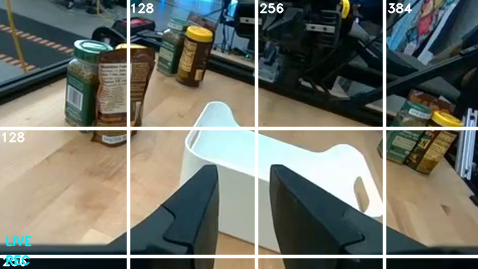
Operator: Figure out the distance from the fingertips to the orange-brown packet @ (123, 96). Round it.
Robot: 0.31 metres
